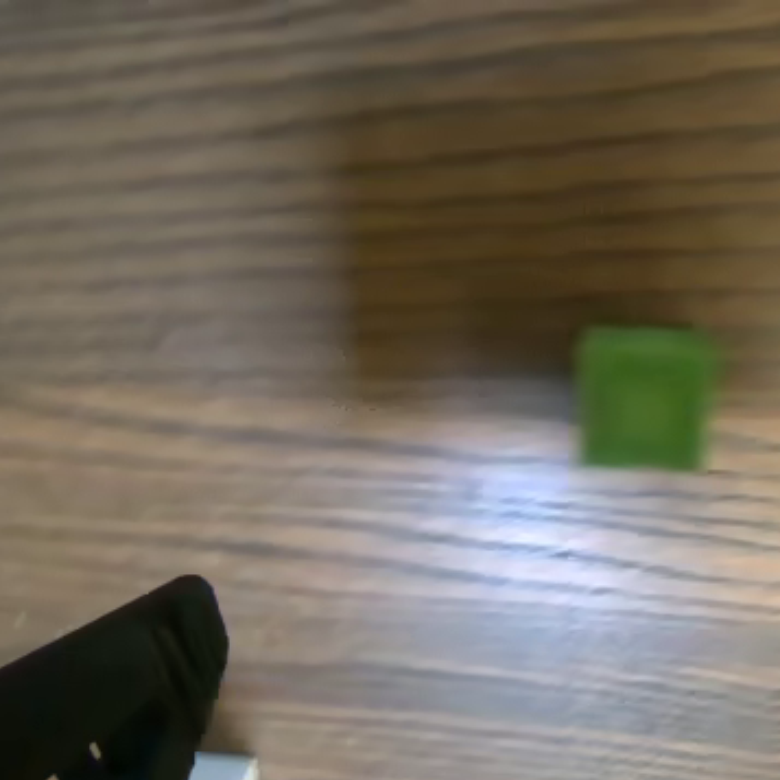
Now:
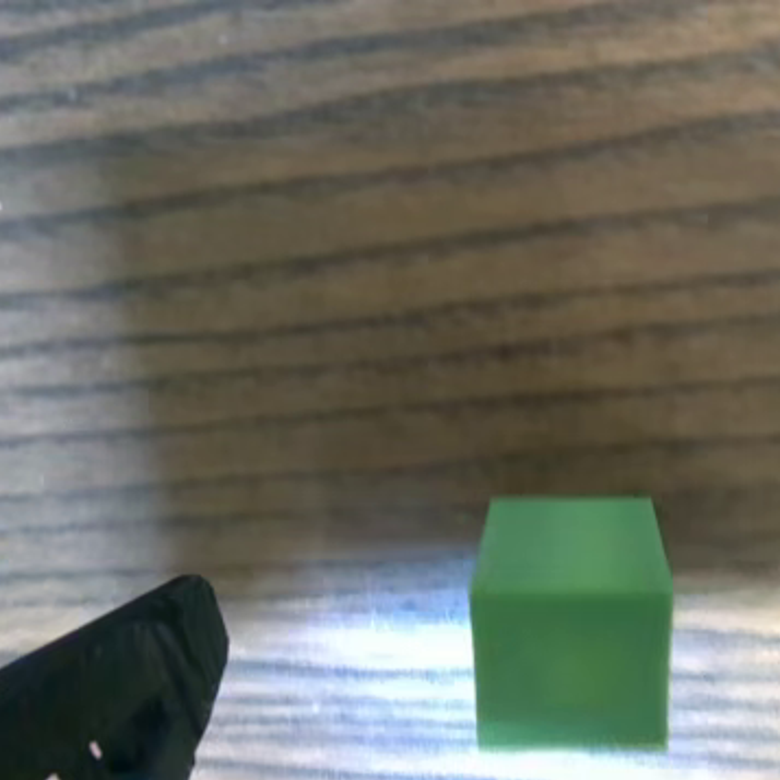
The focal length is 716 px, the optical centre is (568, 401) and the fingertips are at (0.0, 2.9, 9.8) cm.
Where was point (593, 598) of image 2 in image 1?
[662, 358]
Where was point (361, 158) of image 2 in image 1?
[519, 88]
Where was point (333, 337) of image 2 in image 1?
[488, 208]
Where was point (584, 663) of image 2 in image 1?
[654, 406]
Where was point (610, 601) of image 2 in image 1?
[673, 360]
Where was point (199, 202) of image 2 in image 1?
[412, 113]
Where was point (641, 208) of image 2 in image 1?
[703, 127]
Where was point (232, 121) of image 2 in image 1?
[441, 61]
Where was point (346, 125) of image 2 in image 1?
[512, 67]
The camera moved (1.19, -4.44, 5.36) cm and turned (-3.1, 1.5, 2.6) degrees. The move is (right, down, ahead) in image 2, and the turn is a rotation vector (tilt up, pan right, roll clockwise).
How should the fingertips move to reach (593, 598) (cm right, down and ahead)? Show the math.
Match in image 1: (662, 358)
Lens distortion: small
Without the rotation = (662, 358) rotated by (3.1, -1.5, -2.6) degrees = (640, 315)
Disparity in y = 315 - 598 = -283 px
Pixels from centre = 315 - 401 = -86 px
Depth = (focal length · move down - pixels from centre · move ahead) / disparity = (716 · (-4.44) - (-86) · 5.36) / (-283) = (-3179.04 - (-460.96)) / (-283) = -2718.08 / (-283) = 9.6 cm
Right of the camera = (x - centre x) · depth / focal length = (593 - 568) · 9.6 / 716 = 0.3 cm
Down from the camera = (y - centre y) · depth / focal length = (598 - 401) · 9.6 / 716 = 2.6 cm
From the fingertips = (right, down, depth) - fingertips = (0.3, 2.6, 9.6) - (0.0, 2.9, 9.8) = (0.3, -0.3, -0.2) cm
Would the fingertips close on that exact spot? yes
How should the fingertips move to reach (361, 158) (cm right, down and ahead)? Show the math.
Match in image 1: (519, 88)
Lens distortion: small
Without the rotation = (519, 88) rotated by (3.1, -1.5, -2.6) degrees = (483, 43)
Disparity in x = 483 - 361 = 122 px
Pixels from centre = 483 - 568 = -85 px
Depth = (focal length · move right - pixels from centre · move ahead) / disparity = (716 · 1.19 - (-85) · 5.36) / 122 = (852.04 - (-455.6)) / 122 = 1307.64 / 122 = 10.7 cm
Right of the camera = (x - centre x) · depth / focal length = (361 - 568) · 10.7 / 716 = -3.1 cm
Down from the camera = (y - centre y) · depth / focal length = (158 - 401) · 10.7 / 716 = -3.6 cm
From the fingertips = (right, down, depth) - fingertips = (-3.1, -3.6, 10.7) - (0.0, 2.9, 9.8) = (-3.1, -6.5, 0.9) cm
Would the fingertips close on that exact spot? no
